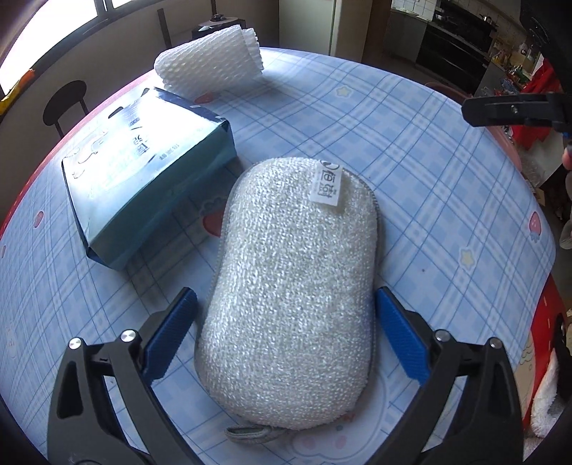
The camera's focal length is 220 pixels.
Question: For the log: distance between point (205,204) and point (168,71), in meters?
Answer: 0.17 m

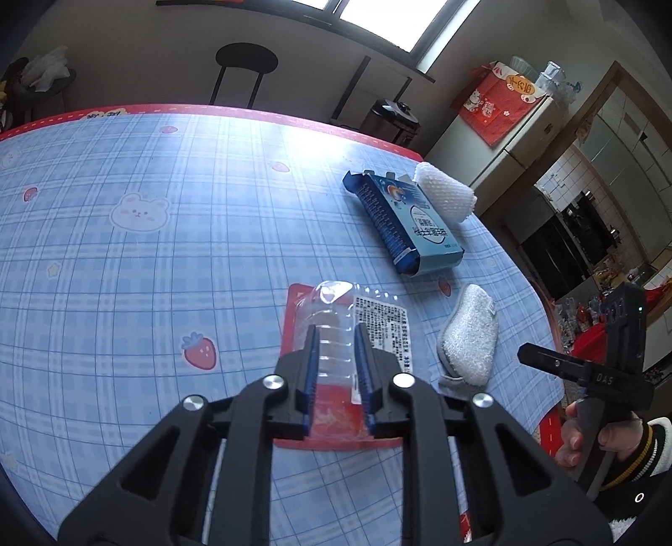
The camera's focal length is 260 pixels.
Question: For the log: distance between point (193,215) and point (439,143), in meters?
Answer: 1.83 m

